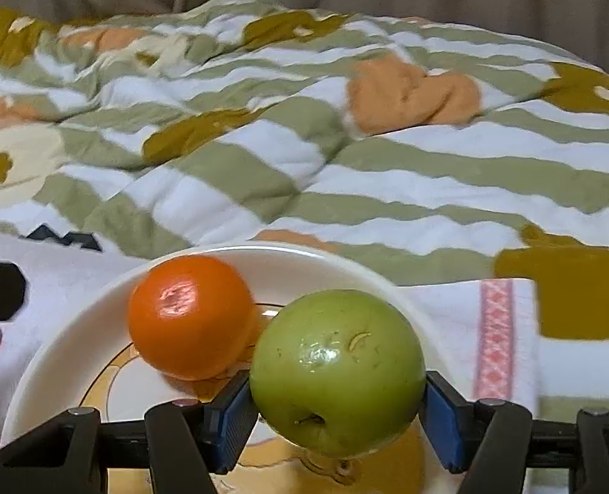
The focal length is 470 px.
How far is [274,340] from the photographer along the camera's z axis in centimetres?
12.3

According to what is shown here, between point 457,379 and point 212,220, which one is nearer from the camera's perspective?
point 457,379

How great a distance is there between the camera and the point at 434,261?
1.424 feet

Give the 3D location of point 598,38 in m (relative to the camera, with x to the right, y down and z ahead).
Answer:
(0.767, -0.569, 1.005)

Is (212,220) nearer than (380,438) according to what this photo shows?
No

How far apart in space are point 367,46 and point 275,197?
45.3 cm

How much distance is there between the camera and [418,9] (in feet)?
3.723

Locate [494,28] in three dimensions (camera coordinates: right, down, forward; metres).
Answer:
(0.497, -0.592, 1.110)

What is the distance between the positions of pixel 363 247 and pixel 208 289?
288 mm

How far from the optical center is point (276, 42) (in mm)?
987

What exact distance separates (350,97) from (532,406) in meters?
0.580

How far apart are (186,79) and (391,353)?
88.6 cm

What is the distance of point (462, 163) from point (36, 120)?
2.690 feet

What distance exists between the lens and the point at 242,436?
11.4cm

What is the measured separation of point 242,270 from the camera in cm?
23.7

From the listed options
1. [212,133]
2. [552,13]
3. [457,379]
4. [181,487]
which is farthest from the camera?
[552,13]

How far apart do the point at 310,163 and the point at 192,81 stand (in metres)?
0.386

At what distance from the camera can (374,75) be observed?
0.727 m

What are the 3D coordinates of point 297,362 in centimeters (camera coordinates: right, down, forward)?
(-0.2, 2.9, 11.7)

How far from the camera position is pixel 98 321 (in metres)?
0.221

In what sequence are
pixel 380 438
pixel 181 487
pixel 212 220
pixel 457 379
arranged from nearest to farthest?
pixel 181 487 < pixel 380 438 < pixel 457 379 < pixel 212 220

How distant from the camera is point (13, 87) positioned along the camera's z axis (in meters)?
0.892

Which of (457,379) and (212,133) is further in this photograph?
(212,133)
